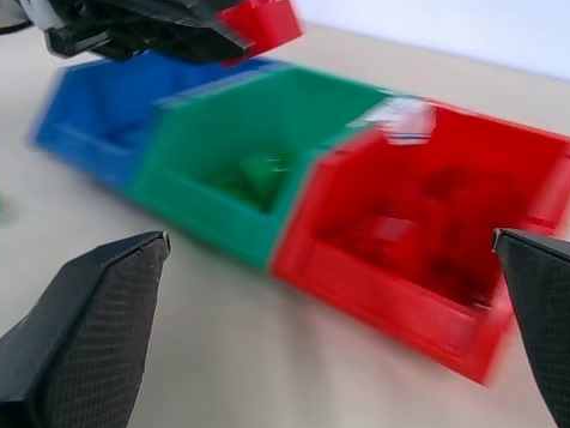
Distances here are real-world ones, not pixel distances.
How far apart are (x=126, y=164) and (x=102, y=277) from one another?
25.7 cm

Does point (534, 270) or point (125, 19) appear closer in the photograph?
point (534, 270)

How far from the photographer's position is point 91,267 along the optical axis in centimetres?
7.6

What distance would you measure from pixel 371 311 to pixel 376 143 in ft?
0.34

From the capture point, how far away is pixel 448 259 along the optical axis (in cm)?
25.9

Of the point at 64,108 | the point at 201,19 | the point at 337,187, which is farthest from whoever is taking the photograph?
the point at 64,108

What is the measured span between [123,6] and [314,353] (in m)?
0.19

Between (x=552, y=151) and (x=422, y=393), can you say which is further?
(x=552, y=151)

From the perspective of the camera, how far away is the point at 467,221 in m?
0.28

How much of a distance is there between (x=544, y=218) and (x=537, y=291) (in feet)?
0.50

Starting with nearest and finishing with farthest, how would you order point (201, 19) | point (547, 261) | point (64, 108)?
point (547, 261), point (201, 19), point (64, 108)

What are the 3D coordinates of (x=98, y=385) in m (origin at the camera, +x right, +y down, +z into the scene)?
(-0.027, 0.025, 0.070)

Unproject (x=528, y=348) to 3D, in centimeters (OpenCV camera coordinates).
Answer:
(4.5, 2.5, 8.6)

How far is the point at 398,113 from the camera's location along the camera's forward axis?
314mm

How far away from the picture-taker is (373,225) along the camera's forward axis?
0.26 m

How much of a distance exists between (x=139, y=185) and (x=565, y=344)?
0.28m

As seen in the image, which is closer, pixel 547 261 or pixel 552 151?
pixel 547 261

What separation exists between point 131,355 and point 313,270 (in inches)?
6.98

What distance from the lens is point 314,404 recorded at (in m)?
0.22

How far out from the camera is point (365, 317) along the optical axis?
0.791 ft

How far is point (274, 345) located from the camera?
0.803 feet

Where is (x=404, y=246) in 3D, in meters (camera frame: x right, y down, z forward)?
(0.062, 0.017, 0.244)

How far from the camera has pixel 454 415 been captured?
208 millimetres
